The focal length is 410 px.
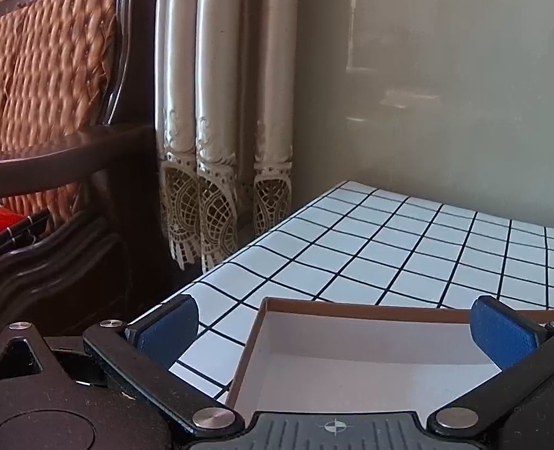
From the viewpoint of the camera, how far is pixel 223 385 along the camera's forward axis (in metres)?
0.252

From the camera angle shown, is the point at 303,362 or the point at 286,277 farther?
the point at 286,277

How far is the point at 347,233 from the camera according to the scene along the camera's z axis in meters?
0.450

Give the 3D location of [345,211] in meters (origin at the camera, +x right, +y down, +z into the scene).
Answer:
(0.083, -0.016, 0.501)

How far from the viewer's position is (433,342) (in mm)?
250

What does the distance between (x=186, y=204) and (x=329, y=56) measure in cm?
30.6

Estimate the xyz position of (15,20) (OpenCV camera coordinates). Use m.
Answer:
(-0.743, -0.532, 0.871)

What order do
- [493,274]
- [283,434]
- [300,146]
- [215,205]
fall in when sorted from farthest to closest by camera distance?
[300,146], [215,205], [493,274], [283,434]

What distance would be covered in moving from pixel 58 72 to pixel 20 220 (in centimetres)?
28.8

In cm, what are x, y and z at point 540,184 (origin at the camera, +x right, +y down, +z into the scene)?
(34.6, -5.1, 46.7)

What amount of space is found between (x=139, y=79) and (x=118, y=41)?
0.083 meters

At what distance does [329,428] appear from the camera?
0.198 ft

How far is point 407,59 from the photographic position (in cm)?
51.5

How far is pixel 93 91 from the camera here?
63.1 centimetres

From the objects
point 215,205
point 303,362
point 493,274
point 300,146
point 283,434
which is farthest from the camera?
point 300,146

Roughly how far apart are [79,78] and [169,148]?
253mm

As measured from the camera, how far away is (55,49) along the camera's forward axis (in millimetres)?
702

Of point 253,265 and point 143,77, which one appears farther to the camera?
point 143,77

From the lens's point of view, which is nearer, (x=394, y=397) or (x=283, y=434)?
(x=283, y=434)

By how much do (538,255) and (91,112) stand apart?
2.260 feet

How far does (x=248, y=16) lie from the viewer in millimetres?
518

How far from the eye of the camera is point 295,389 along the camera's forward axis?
244mm

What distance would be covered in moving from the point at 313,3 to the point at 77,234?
52.8 cm
